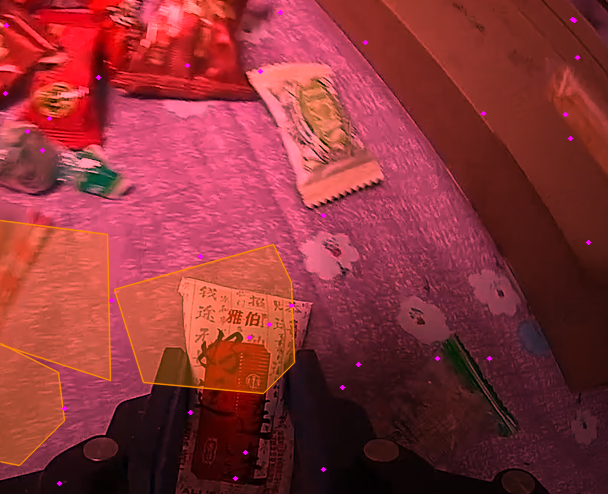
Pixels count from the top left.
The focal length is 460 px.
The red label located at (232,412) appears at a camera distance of eleven centimetres.
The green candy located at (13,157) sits twelve centimetres from the camera.
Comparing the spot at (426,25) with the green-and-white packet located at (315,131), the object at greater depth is the spot at (426,25).
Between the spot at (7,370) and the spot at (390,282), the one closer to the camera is the spot at (7,370).
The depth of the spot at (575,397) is seventeen centimetres.
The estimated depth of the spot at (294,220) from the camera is sixteen centimetres.
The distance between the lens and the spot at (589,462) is sixteen centimetres.
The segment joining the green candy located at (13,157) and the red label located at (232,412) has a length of ten centimetres.
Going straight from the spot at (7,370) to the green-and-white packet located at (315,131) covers thirteen centimetres.
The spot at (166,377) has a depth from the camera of ten centimetres.
